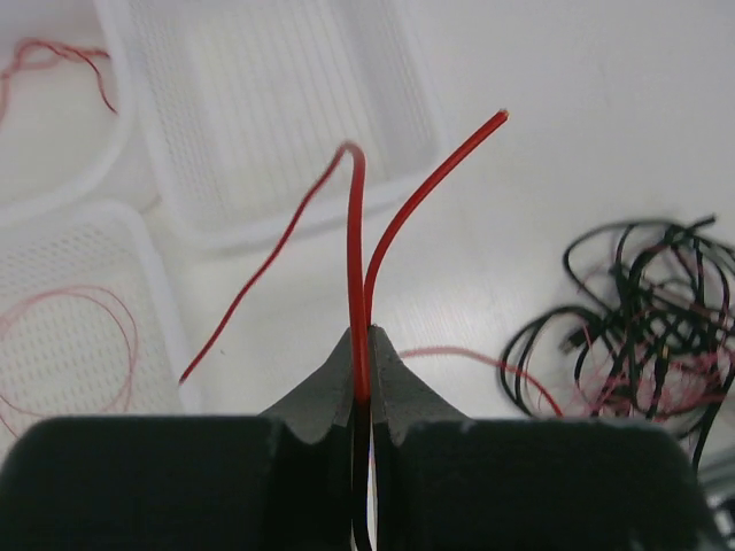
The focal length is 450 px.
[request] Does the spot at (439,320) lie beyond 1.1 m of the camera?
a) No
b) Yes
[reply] a) No
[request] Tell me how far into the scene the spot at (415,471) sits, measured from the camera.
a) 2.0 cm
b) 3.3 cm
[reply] b) 3.3 cm
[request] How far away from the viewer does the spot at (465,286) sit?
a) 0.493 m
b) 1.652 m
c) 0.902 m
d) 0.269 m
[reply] a) 0.493 m
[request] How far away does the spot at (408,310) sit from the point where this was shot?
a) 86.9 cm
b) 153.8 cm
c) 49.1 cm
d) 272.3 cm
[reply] c) 49.1 cm
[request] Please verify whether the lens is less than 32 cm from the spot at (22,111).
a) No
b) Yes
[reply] a) No
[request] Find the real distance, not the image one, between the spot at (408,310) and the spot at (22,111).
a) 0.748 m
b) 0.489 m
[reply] b) 0.489 m
